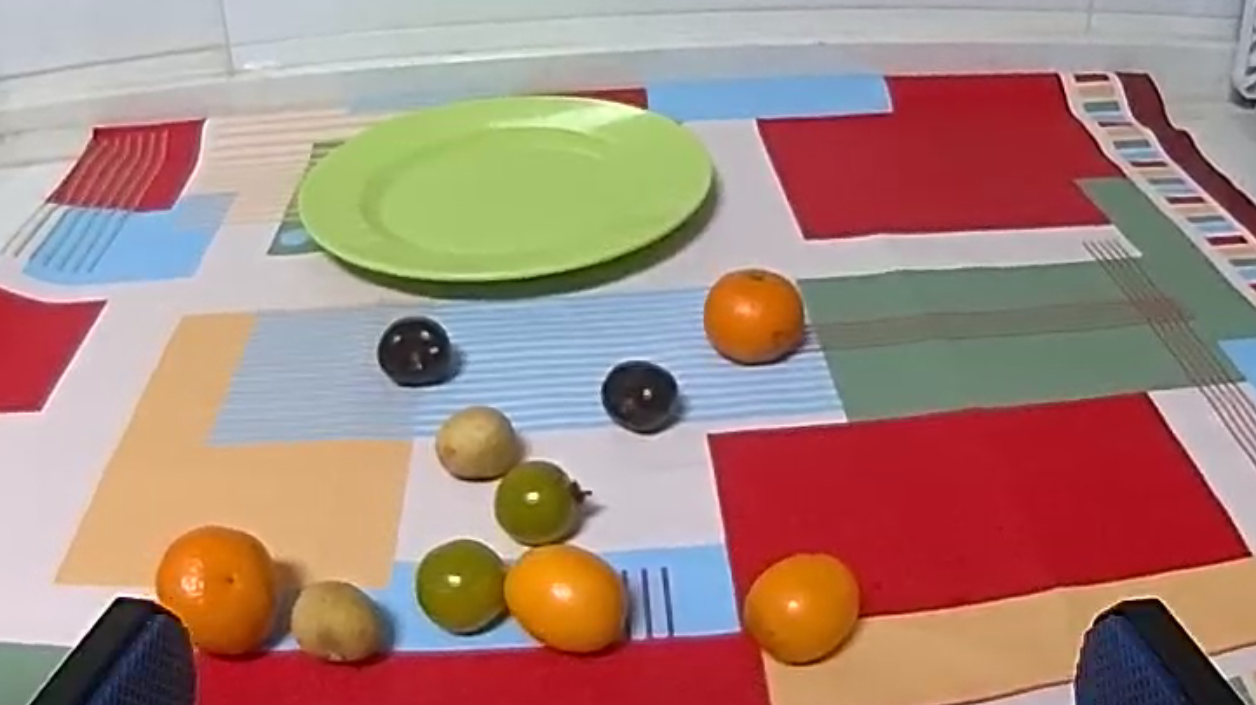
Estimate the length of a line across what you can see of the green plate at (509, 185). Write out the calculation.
True size ≈ 21.9 cm
Opposite edges: (300, 190), (709, 190)
Size in pixels = 709 - 300 = 409 px
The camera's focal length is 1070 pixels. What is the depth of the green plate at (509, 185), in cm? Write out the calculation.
Distance = focal length * true size / size in pixels = 1070 * 21.9 / 409 = 57.3 cm
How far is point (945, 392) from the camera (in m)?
0.422
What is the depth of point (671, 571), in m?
0.344
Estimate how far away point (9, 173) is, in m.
0.662
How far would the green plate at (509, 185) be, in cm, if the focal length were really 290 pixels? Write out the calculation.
Distance = focal length * true size / size in pixels = 290 * 21.9 / 409 = 15.5 cm
